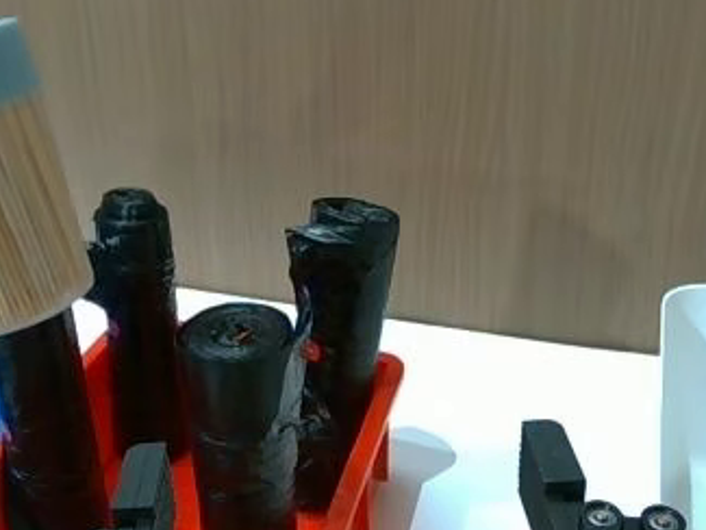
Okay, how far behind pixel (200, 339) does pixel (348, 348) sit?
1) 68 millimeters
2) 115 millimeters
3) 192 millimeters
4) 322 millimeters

2

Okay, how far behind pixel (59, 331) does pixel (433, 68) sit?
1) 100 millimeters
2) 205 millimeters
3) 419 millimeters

2

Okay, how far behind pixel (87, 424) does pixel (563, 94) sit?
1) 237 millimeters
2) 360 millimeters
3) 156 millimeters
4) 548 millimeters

3

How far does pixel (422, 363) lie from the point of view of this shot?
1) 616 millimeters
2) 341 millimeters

1

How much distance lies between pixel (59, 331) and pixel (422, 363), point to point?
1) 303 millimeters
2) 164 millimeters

1

